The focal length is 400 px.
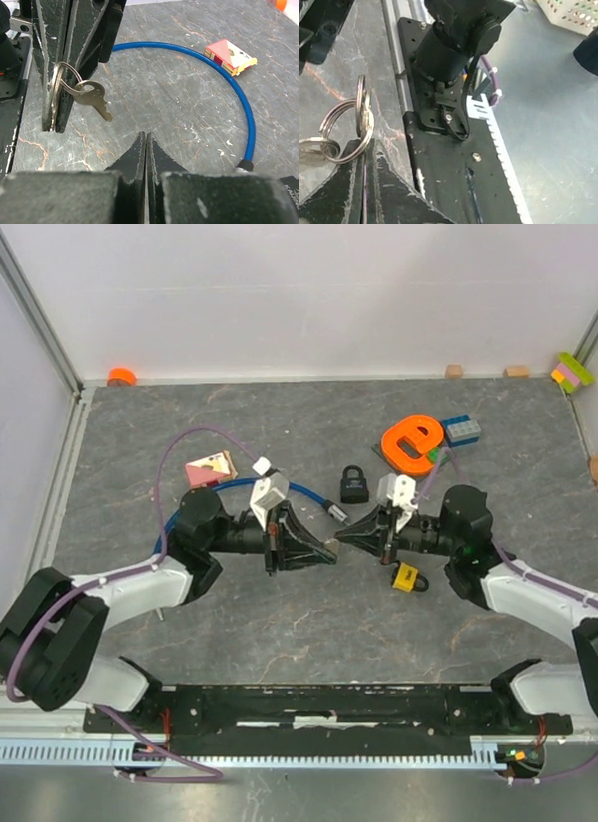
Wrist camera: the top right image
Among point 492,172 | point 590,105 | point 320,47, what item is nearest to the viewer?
point 320,47

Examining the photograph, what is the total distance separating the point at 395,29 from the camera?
0.567 meters

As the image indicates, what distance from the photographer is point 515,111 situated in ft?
1.881

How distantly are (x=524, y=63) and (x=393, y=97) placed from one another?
0.913 feet

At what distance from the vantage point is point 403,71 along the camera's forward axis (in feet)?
1.665

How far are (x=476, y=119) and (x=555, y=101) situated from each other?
0.176m

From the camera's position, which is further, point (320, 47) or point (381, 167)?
point (320, 47)

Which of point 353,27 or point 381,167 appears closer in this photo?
point 381,167

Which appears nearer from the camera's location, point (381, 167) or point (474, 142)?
point (381, 167)

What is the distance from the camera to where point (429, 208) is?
0.087 meters

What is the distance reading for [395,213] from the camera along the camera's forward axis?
8.2cm

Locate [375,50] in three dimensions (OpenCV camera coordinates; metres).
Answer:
(-0.095, -0.079, 0.512)

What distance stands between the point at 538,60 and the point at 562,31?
16.0 cm

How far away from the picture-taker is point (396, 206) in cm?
8.6

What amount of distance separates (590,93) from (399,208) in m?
0.673

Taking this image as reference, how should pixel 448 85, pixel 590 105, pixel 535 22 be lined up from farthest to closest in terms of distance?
pixel 535 22 → pixel 590 105 → pixel 448 85

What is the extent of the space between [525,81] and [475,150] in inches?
7.86

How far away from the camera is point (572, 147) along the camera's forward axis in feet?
1.913

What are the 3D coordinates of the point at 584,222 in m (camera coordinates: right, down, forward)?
(0.150, 0.125, 0.497)

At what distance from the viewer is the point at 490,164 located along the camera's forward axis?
1.572 ft

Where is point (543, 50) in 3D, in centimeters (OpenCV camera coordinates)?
(15.8, -10.6, 73.3)

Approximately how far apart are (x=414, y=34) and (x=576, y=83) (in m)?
0.300

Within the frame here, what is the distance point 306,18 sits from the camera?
0.556 ft
